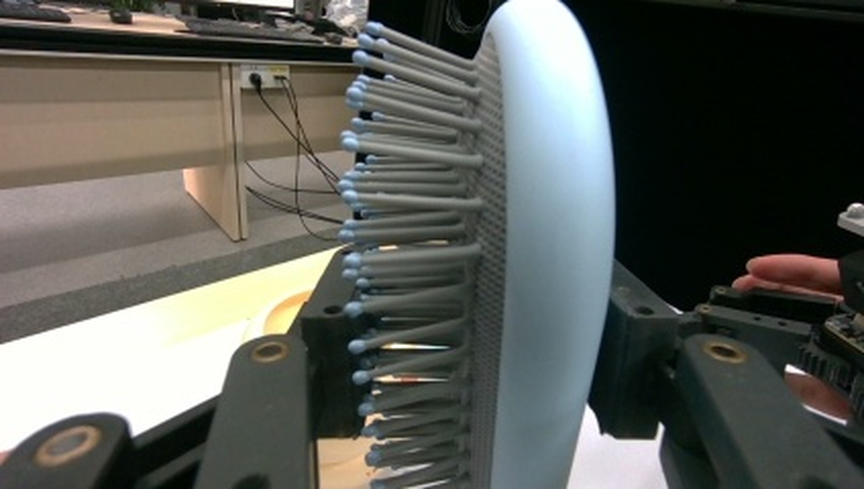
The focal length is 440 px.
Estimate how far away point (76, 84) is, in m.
1.23
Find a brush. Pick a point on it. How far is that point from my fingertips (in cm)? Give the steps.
Where the fingertips would meet: at (469, 274), depth ≈ 11.4 cm
Brush: at (475, 188), depth ≈ 7.9 cm
Ahead = object depth - fingertip depth = 7.9 - 11.4 = -3.5 cm
Right of the fingertips ≈ -0.2 cm
Down from the fingertips ≈ -1.8 cm
Total distance = sqrt(ahead^2 + right^2 + down^2) = sqrt((-3.5)^2 + (-0.2)^2 + (-1.8)^2) = 3.9 cm
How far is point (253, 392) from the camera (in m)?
0.06
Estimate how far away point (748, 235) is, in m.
0.98
